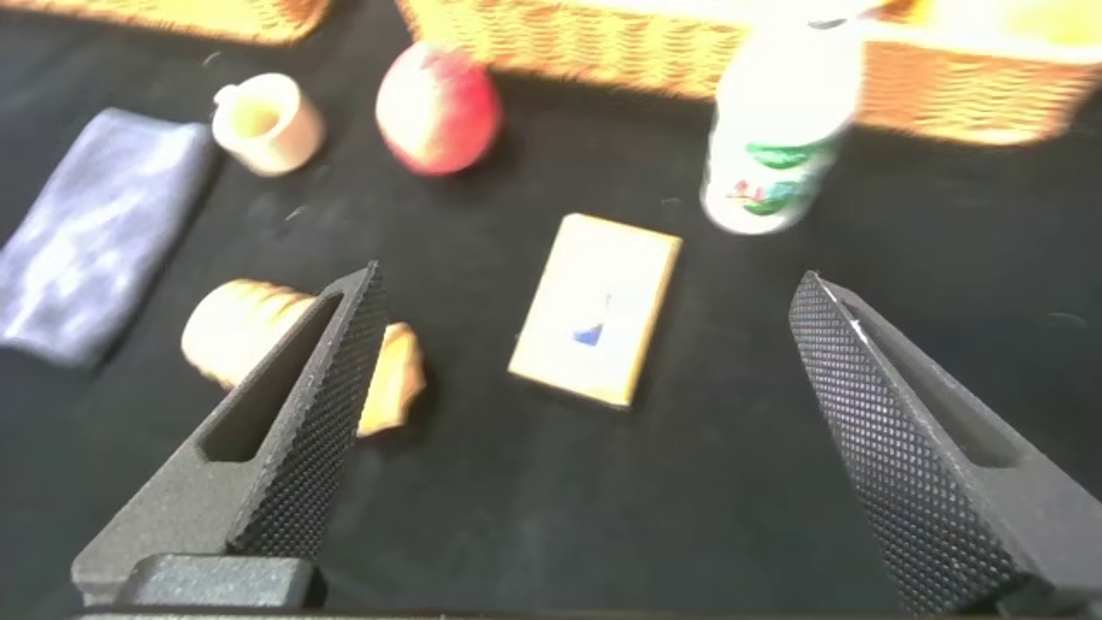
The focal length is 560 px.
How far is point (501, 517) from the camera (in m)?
0.29
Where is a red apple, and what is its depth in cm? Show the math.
Location: (438, 105)
Edge pixels: (392, 65), (481, 154)
Apparent span = √((481 − 392)² + (154 − 65)²) = 126 px
Physical span ≈ 7.1 cm
Distance = focal length × physical span ÷ apparent span = 560 × 7.1 ÷ 126 = 31.6 cm
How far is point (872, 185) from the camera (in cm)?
30.5
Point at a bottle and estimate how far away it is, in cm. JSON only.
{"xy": [789, 85], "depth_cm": 21.3}
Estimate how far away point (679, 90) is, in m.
0.34
